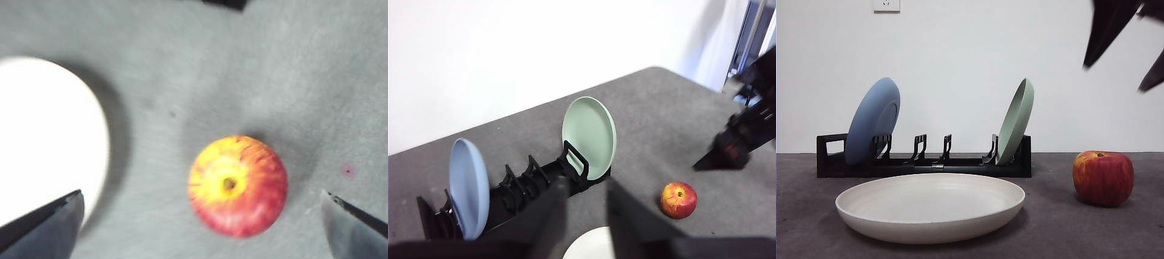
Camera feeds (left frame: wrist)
end effector tip to the plate seen at (25,141) distance - 27 cm.
the apple seen at (239,186) L/R of the jaws - Right.
approach-axis distance from the gripper tips to the apple seen at (239,186) - 9 cm.
